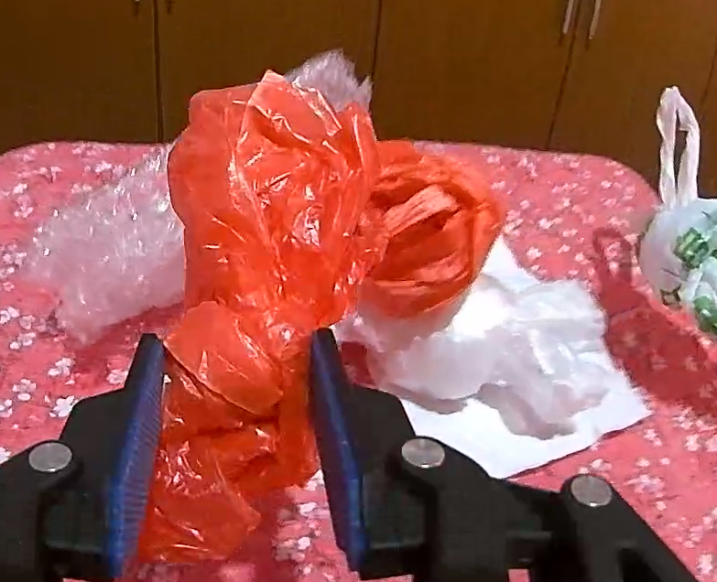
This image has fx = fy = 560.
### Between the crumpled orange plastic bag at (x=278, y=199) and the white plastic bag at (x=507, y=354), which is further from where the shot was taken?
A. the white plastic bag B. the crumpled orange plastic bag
A. the white plastic bag

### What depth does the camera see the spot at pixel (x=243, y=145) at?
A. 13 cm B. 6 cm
A. 13 cm

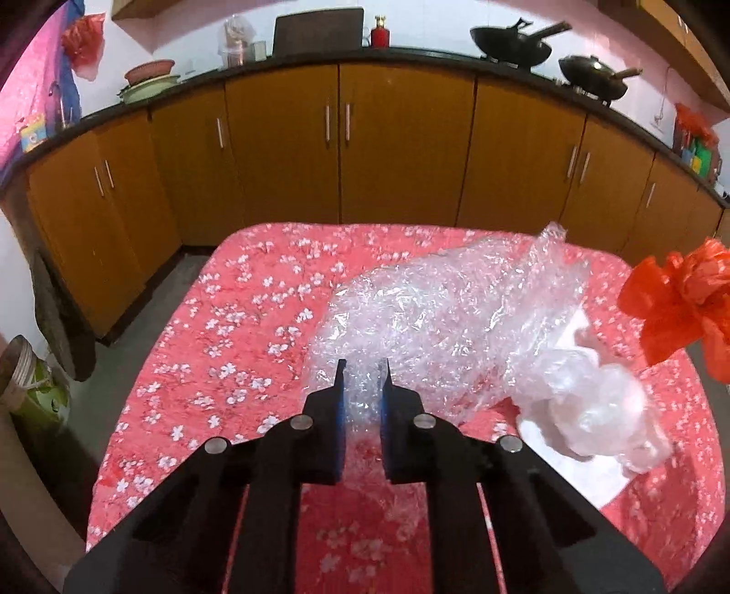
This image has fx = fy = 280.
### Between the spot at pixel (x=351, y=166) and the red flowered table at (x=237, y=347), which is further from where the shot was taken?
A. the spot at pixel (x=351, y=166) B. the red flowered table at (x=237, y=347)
A. the spot at pixel (x=351, y=166)

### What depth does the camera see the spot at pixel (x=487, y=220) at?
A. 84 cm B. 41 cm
A. 84 cm

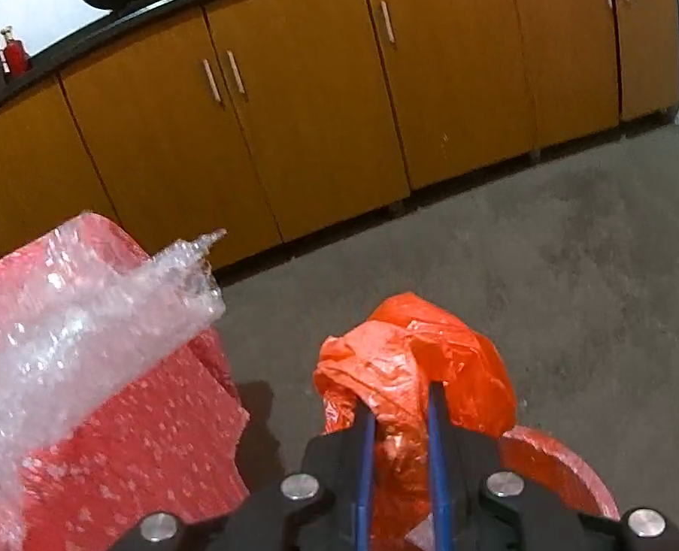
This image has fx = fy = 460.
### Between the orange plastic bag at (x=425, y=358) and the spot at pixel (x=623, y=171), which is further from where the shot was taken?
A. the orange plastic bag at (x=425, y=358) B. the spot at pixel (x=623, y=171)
B. the spot at pixel (x=623, y=171)

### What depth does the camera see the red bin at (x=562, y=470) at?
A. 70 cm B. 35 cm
B. 35 cm

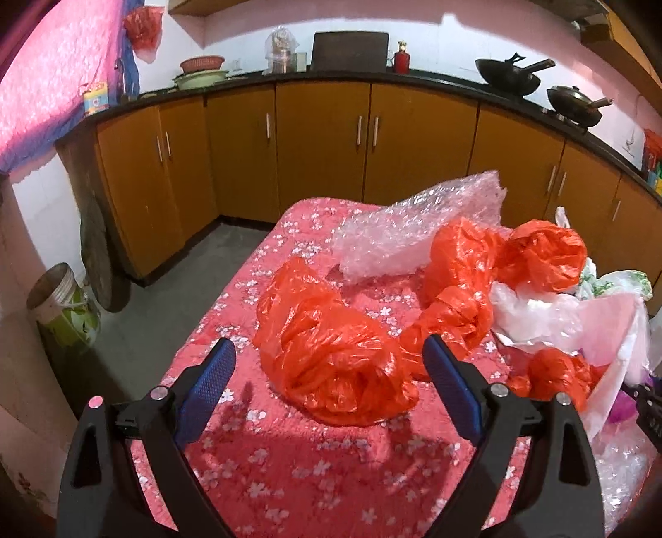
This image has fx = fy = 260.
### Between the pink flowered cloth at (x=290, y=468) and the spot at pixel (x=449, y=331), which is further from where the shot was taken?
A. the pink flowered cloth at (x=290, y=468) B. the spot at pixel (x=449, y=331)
B. the spot at pixel (x=449, y=331)

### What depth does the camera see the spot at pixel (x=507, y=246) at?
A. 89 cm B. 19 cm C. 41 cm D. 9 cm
B. 19 cm

